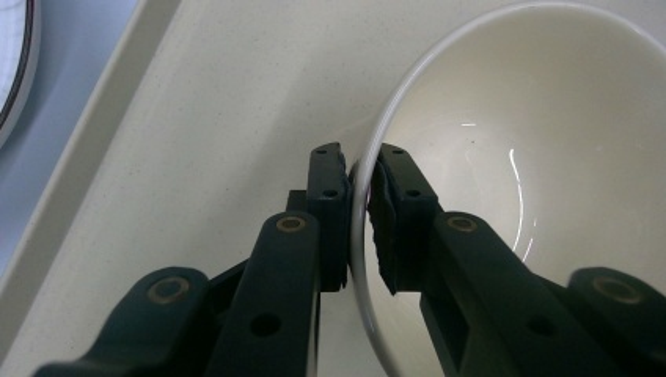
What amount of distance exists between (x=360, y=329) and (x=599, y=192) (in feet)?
0.353

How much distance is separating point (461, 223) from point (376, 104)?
87 mm

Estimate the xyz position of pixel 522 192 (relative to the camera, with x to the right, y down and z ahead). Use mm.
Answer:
(81, 2, 145)

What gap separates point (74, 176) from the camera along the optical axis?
0.411ft

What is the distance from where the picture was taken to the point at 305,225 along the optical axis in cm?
7.7

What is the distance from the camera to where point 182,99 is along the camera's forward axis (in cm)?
13.7

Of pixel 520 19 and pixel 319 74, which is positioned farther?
pixel 319 74

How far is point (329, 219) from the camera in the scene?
3.26 inches

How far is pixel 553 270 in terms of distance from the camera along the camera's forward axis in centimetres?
14.0

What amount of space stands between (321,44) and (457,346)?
125 millimetres

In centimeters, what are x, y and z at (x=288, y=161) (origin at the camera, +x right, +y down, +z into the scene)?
(-1.9, -1.2, 14.5)

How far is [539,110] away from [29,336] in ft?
0.693

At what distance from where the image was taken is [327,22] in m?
0.146

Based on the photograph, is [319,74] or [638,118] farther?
[319,74]

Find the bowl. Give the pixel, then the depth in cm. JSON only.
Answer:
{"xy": [534, 142], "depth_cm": 13.3}

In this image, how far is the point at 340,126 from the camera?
14.8cm

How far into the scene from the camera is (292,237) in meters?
0.072

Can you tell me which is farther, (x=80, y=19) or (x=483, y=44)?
(x=80, y=19)
